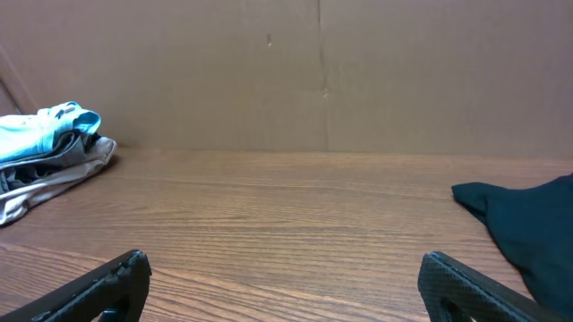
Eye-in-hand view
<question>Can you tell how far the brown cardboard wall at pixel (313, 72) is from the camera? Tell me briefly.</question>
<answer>Its depth is about 568 millimetres.</answer>
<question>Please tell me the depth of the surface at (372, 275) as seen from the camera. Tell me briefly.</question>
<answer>I'd estimate 324 millimetres.</answer>
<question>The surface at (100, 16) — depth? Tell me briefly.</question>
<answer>It's about 633 millimetres away.</answer>
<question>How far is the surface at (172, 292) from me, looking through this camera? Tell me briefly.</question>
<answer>Looks like 330 millimetres.</answer>
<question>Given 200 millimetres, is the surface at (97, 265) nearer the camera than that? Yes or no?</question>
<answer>No</answer>
